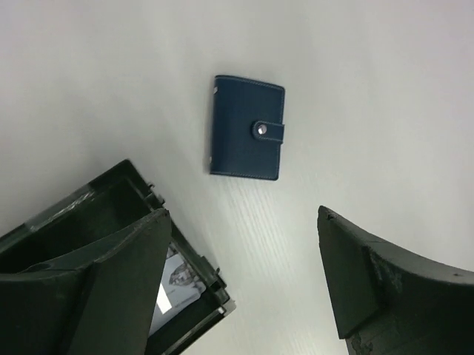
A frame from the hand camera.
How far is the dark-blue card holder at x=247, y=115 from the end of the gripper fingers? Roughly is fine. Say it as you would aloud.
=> one hundred seventy-seven millimetres
